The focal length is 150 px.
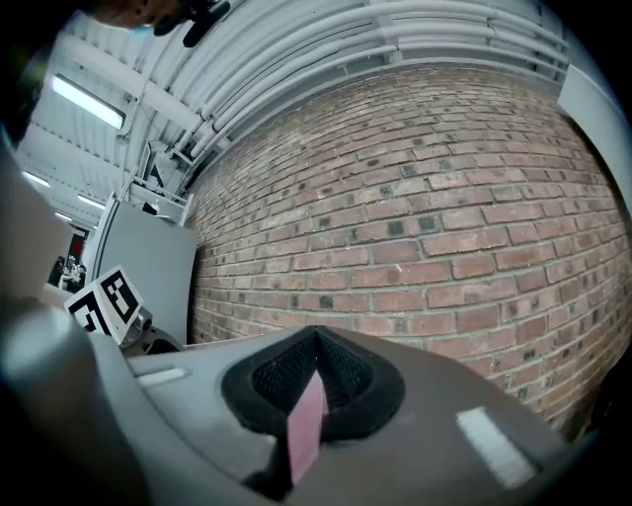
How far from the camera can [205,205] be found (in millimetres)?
1034

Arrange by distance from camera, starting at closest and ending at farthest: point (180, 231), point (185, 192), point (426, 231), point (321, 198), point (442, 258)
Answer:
point (442, 258)
point (426, 231)
point (321, 198)
point (180, 231)
point (185, 192)

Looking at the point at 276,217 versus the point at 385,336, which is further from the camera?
the point at 276,217

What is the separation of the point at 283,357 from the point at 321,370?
0.147ft

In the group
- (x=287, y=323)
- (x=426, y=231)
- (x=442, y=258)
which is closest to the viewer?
(x=442, y=258)

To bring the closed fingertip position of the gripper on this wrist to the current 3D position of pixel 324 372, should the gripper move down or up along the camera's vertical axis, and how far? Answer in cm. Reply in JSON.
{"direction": "down", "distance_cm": 3.2}

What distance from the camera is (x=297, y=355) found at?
0.267 feet

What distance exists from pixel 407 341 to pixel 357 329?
11.9cm

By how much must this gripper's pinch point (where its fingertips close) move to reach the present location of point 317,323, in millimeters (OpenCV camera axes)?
(12, 138, 278)

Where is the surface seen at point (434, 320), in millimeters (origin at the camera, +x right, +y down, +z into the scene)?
(262, 148, 260)

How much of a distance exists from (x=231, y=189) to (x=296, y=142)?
512 mm

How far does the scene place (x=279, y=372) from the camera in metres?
0.066

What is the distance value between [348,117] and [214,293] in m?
1.065

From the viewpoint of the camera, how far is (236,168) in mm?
923

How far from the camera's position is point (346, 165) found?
473mm

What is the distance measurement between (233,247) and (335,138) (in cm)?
66.8

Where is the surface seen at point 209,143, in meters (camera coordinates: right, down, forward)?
(-1.019, -1.057, 1.063)

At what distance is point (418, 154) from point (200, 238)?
127.7 centimetres

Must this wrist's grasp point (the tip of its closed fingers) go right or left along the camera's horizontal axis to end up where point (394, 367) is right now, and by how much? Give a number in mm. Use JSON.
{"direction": "right", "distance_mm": 44}

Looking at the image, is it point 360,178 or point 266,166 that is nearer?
point 360,178

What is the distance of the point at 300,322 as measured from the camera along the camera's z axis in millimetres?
408

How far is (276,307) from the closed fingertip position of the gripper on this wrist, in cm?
39.5

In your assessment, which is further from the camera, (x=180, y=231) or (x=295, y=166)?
(x=180, y=231)

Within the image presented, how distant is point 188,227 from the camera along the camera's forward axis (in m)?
1.159

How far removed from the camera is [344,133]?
518 millimetres

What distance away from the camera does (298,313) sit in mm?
419

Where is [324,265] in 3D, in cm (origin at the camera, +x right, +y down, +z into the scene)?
(2.5, 3.4, 41.9)
